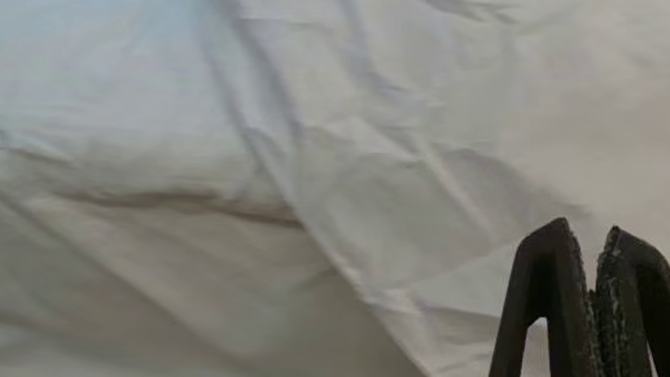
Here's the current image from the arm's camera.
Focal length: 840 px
Q: distance between the surface at (39, 30) and the surface at (445, 18)?
A. 290 mm
B. 1165 mm
C. 145 mm
D. 581 mm
A. 290 mm
Quick sanity check: the surface at (226, 166) more than 600 mm out from the camera?
A. No
B. Yes
A. No
Which of the surface at (33, 106) and the surface at (485, 57) is at the front, depth-wise?
A. the surface at (485, 57)
B. the surface at (33, 106)
A. the surface at (485, 57)
camera to the surface at (55, 331) distance pls
A. 1223 mm
B. 639 mm
B. 639 mm
